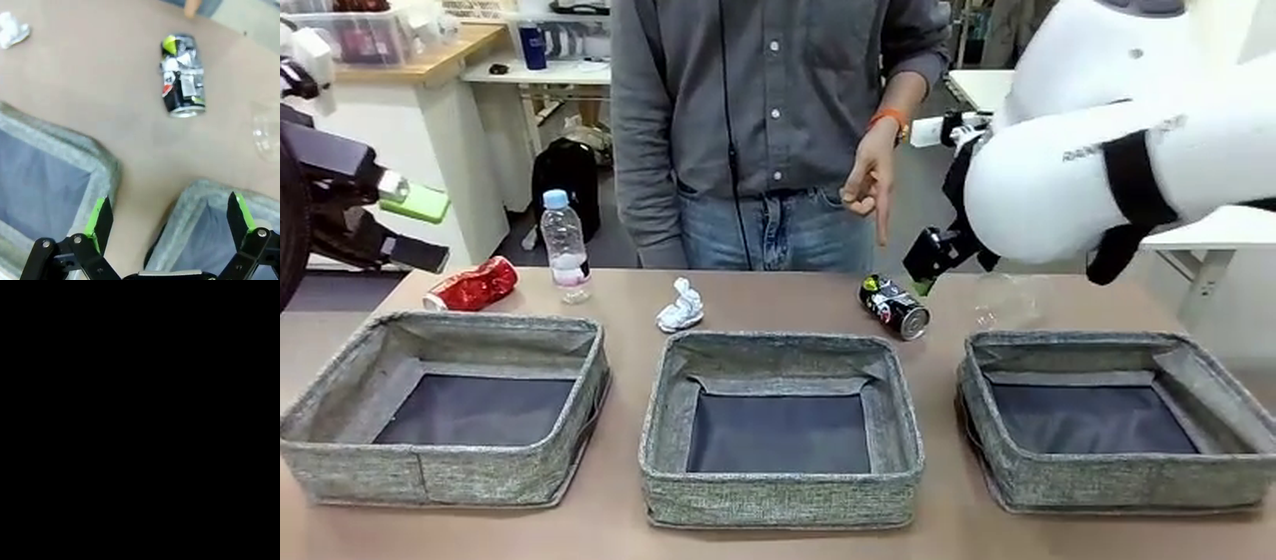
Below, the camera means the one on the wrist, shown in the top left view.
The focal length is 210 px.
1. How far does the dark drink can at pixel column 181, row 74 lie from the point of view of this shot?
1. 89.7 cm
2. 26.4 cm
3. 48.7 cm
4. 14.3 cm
2. 26.4 cm
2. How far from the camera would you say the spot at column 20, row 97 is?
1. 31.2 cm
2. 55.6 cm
1. 31.2 cm
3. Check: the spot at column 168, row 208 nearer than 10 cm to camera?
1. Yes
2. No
2. No
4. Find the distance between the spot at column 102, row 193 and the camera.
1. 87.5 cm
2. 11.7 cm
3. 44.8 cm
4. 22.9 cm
4. 22.9 cm
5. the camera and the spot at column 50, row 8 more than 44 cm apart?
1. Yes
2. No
2. No
